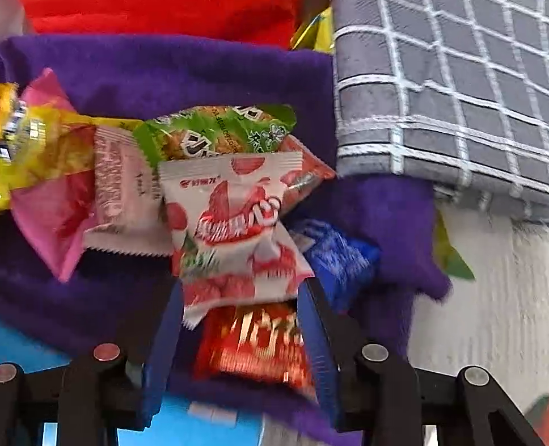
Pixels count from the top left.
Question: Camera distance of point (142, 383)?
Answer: 3 inches

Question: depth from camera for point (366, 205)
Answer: 8 inches

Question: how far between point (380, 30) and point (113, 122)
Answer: 7 inches

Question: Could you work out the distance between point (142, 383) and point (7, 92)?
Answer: 9 inches

